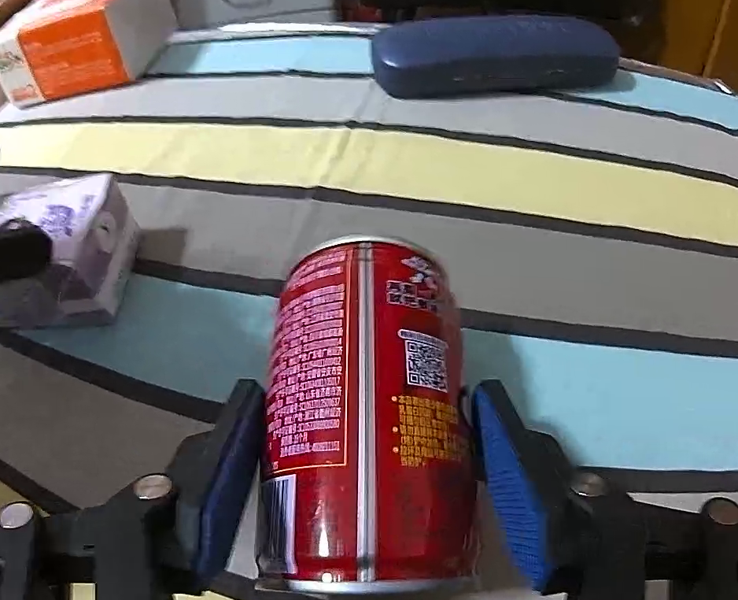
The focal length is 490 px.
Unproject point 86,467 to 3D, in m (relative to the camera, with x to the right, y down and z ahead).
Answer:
(-0.095, 0.058, 0.137)

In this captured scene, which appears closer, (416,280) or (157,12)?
(416,280)

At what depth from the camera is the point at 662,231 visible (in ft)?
0.58

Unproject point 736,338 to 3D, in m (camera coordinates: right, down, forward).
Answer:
(0.141, 0.017, 0.146)

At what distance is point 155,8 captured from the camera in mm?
286

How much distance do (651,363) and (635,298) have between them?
2.7 centimetres

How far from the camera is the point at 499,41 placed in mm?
226

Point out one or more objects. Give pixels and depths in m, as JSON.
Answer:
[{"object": "red drink can", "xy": [367, 381], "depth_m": 0.102}, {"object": "carton", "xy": [84, 263], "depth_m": 0.154}, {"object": "striped tablecloth", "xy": [572, 192], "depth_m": 0.194}]

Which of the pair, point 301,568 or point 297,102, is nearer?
point 301,568

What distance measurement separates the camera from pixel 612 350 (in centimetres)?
15.0

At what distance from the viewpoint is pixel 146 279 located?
0.596 feet

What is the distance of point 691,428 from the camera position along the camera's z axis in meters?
0.13

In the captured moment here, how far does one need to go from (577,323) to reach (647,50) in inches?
32.15

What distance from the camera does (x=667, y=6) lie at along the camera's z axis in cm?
58.8

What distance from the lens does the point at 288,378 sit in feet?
0.36

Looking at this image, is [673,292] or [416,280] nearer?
[416,280]

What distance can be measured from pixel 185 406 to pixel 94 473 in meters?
0.04

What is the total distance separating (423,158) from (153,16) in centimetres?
24.4
